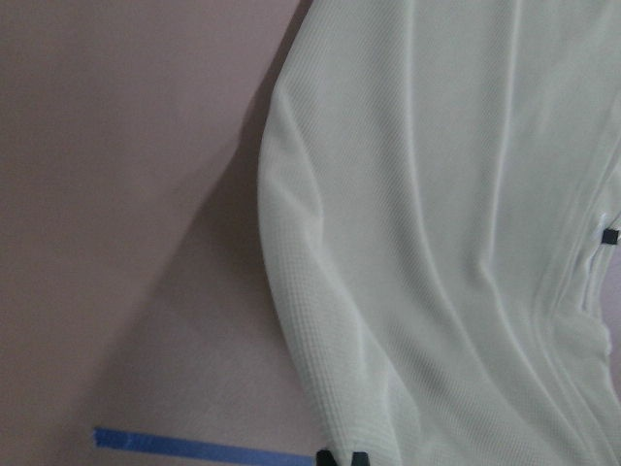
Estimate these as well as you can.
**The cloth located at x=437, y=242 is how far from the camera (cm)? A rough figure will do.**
31 centimeters

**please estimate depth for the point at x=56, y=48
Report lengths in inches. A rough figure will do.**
7 inches

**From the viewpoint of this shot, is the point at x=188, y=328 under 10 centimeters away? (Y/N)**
N

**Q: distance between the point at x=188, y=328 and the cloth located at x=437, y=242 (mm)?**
170 millimeters

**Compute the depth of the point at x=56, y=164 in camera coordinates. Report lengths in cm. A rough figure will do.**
20 centimeters

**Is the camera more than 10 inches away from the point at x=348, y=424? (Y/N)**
N

